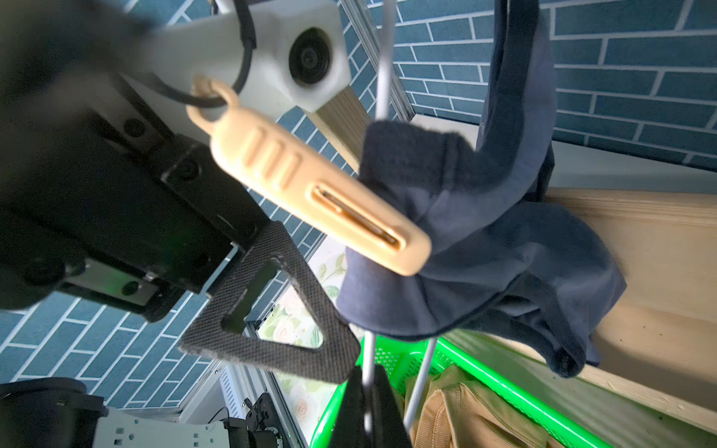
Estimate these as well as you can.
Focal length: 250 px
The image puts the surface at (143, 329) at a depth of 56.0 cm.
Comparing the surface at (592, 101) with the surface at (546, 391), the nearer to the camera is the surface at (546, 391).
Of the surface at (623, 355) and the surface at (223, 429), the one sitting further away is the surface at (223, 429).
The surface at (592, 123) lies at roughly 42.5 cm from the camera.
Measured point to point, the surface at (623, 355) and the surface at (143, 329) are 84.7 cm apart.
